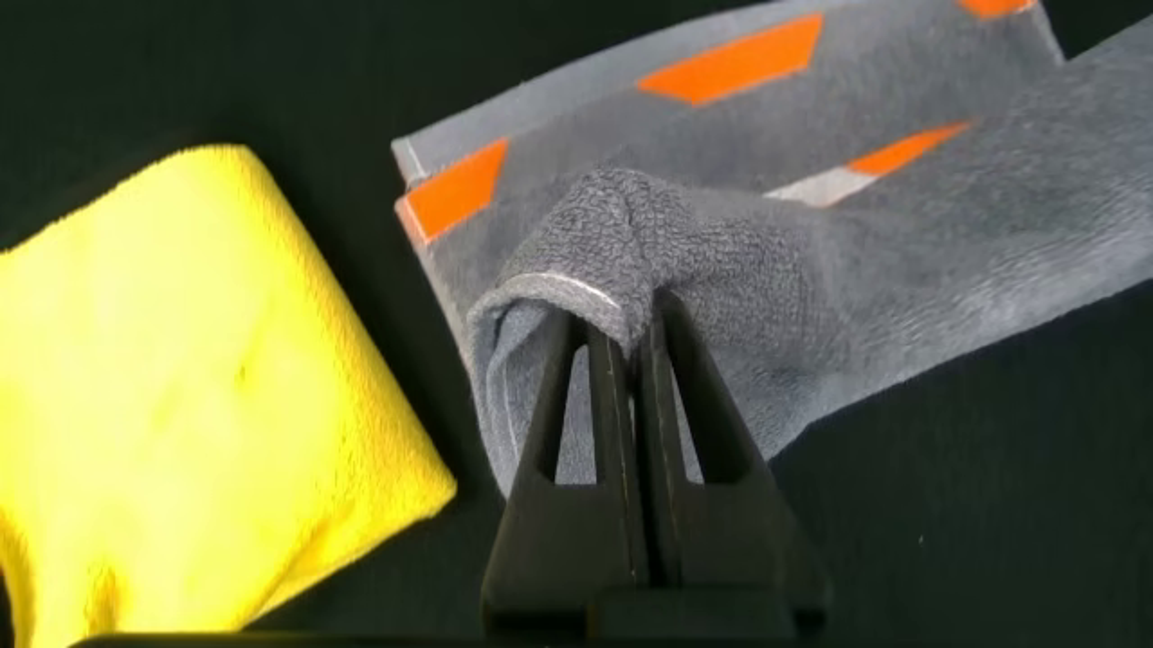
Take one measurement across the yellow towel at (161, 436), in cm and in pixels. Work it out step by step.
Real size ≈ 13.8 cm
Edge pixels: (42, 232), (262, 610)
Size in the image = √((262 − 42)² + (610 − 232)²) = 437 px
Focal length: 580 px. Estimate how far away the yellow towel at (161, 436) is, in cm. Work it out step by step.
Depth = focal length × real size / size in the image = 580 × 13.8 / 437 = 18.3 cm
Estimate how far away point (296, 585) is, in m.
0.192
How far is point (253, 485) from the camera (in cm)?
17.6
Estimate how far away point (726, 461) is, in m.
0.082
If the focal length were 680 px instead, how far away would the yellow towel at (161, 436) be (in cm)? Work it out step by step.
Depth = focal length × real size / size in the image = 680 × 13.8 / 437 = 21.5 cm
